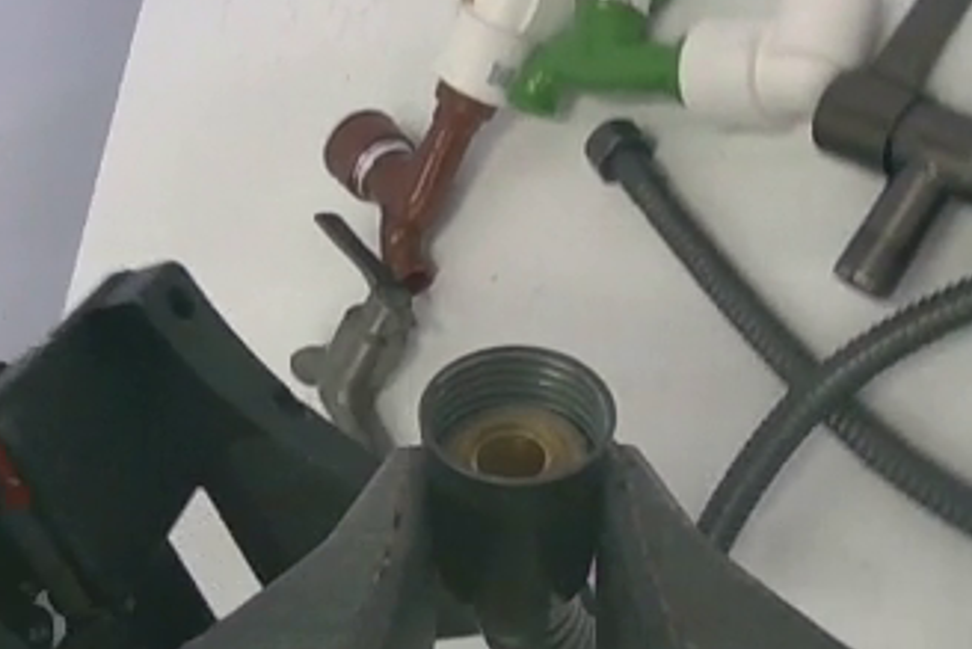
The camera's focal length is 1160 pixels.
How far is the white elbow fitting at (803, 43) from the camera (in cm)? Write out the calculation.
Physical size ≈ 6.9 cm
Opposite edges: (688, 106), (878, 3)
Size in pixels = √((878 − 688)² + (106 − 3)²) = 216 px
Distance from the camera = focal length × physical size / size in pixels = 1160 × 6.9 / 216 = 37.1 cm
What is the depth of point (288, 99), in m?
0.625
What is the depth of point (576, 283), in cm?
45.4
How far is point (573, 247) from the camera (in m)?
0.459
